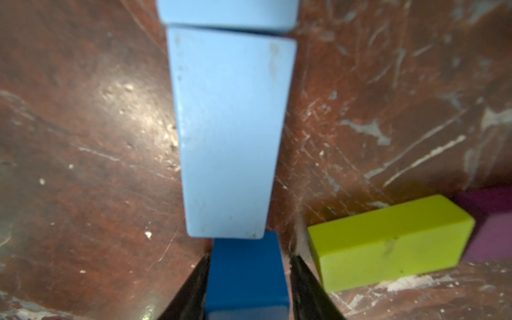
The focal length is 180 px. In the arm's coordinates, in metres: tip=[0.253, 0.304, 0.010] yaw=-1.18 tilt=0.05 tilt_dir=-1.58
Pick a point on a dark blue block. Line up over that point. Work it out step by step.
Dark blue block: pixel (246, 276)
Going straight down, the gripper lands at: (252, 257)
Offset right in the picture ~ -0.003 m
Offset up in the picture ~ 0.021 m, after correcting for the viewing angle (in raw pixels, the point is below the landing spot)
Picture right, in the arm's axes = (cos(yaw), sin(yaw)) = (cos(-1.18), sin(-1.18)) = (0.381, -0.925)
Picture up, in the arm's axes = (-sin(yaw), cos(yaw)) = (0.925, 0.381)
Move = offset right * picture right + offset up * picture up = -0.003 * (0.381, -0.925) + 0.021 * (0.925, 0.381) = (0.018, 0.011) m
Goal = tip + move = (0.253, 0.304) + (0.018, 0.011) = (0.271, 0.315) m
Length of the move = sqrt(0.018**2 + 0.011**2) = 0.021 m
Lined up already (within 0.02 m)? 0.021 >= 0.02, so no
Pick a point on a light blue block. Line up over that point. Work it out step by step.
Light blue block: pixel (227, 132)
Going straight down, the gripper lands at: (252, 257)
Offset right in the picture ~ -0.008 m
Offset up in the picture ~ 0.073 m
Picture right, in the arm's axes = (cos(yaw), sin(yaw)) = (cos(-1.18), sin(-1.18)) = (0.381, -0.925)
Picture up, in the arm's axes = (-sin(yaw), cos(yaw)) = (0.925, 0.381)
Move = offset right * picture right + offset up * picture up = -0.008 * (0.381, -0.925) + 0.073 * (0.925, 0.381) = (0.064, 0.035) m
Goal = tip + move = (0.253, 0.304) + (0.064, 0.035) = (0.317, 0.339) m
Length of the move = sqrt(0.064**2 + 0.035**2) = 0.073 m
Lined up already (within 0.02 m)? 0.073 >= 0.02, so no
